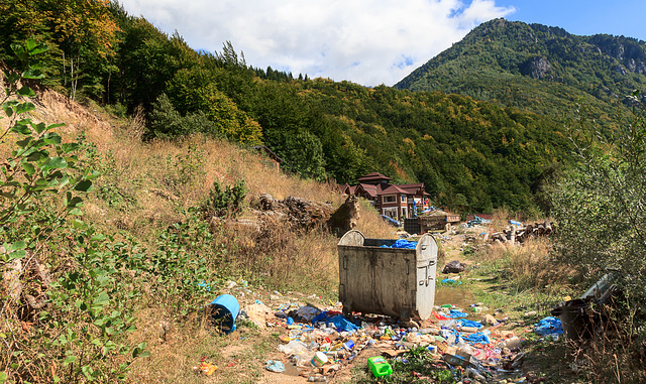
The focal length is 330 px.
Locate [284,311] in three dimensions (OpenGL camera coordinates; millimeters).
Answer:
(-728, -2249, -6102)

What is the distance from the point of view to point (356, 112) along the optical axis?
70.7 m

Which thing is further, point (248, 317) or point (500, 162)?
point (500, 162)

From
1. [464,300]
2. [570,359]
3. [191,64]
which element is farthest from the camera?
[191,64]

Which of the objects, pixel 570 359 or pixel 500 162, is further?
pixel 500 162

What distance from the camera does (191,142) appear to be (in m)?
12.4

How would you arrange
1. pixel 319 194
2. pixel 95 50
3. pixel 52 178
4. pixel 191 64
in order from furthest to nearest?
pixel 191 64, pixel 95 50, pixel 319 194, pixel 52 178

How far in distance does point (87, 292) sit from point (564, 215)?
6848 mm

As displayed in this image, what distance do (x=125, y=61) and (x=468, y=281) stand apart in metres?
24.4

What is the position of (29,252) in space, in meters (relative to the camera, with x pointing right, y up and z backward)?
(-3.03, -0.63, -3.37)

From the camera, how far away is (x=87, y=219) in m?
6.00

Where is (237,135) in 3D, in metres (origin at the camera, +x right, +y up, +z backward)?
(-5.46, 3.62, -20.88)

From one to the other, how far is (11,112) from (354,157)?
34640 millimetres

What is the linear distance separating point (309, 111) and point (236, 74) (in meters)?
8.99

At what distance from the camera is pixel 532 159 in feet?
214

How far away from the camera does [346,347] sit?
480 cm

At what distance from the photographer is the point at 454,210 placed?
52344 mm

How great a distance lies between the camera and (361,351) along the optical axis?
4730 mm

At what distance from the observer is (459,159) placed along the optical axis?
222 ft

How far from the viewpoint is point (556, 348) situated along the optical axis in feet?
13.7

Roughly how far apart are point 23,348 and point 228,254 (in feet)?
16.0

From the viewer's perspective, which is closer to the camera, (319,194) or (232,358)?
(232,358)

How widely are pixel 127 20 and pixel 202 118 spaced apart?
45.2 feet
